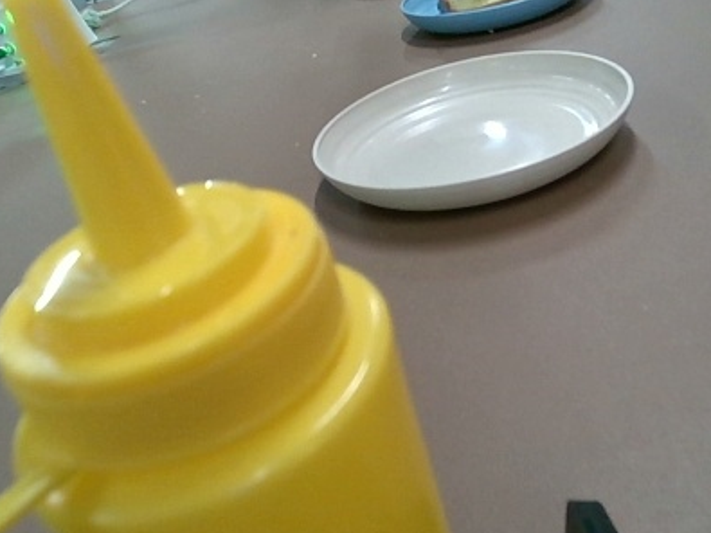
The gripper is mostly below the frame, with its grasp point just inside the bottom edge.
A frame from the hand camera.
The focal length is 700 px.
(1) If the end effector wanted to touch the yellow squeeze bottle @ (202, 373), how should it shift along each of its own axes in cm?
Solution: left by 1.0, up by 6.0 and back by 9.1
